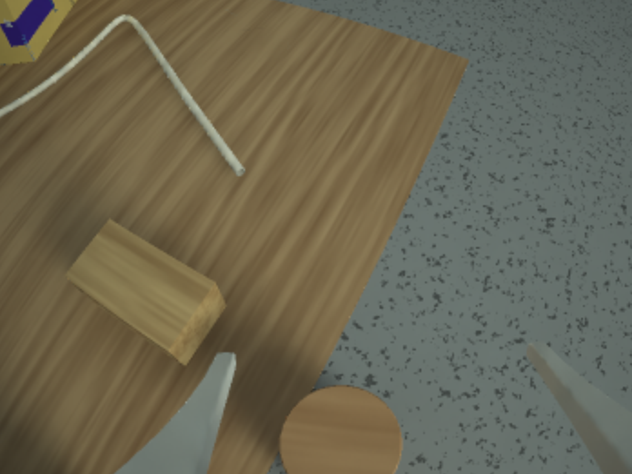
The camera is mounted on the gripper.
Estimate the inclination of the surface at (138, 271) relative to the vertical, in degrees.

90

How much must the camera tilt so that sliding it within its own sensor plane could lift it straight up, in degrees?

61

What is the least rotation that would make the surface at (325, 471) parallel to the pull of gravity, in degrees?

90

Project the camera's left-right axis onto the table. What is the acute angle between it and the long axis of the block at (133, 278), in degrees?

29

